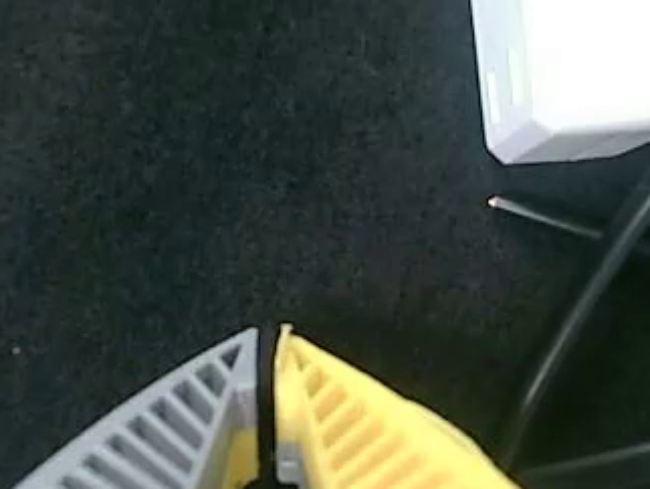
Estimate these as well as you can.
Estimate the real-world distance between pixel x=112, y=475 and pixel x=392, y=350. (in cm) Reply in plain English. The vector from pixel x=112, y=475 to pixel x=392, y=350 has a length of 4.7cm.
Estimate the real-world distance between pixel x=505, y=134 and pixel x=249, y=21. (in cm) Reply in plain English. The vector from pixel x=505, y=134 to pixel x=249, y=21 has a length of 4.0cm.
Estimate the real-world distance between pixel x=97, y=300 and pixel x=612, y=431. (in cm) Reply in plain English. The vector from pixel x=97, y=300 to pixel x=612, y=431 has a length of 7.4cm.
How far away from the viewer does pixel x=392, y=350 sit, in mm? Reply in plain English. Seen from the camera, pixel x=392, y=350 lies at a depth of 129mm.
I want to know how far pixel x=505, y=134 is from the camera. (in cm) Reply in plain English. Pixel x=505, y=134 is at a depth of 11.5cm.
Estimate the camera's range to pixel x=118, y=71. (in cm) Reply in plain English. Pixel x=118, y=71 is at a depth of 12.7cm.
